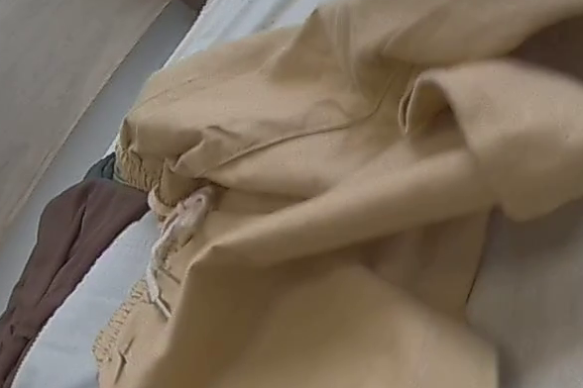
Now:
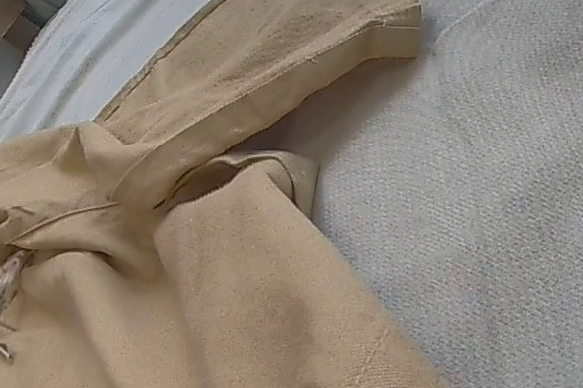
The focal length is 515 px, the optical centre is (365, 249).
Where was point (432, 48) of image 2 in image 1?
out of view
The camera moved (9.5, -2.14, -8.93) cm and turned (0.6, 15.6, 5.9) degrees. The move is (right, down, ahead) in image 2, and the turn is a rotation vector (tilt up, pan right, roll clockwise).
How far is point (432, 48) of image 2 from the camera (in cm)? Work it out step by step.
In image 1: out of view, so can't triangulate
Depth by eye ~ 22.4 cm
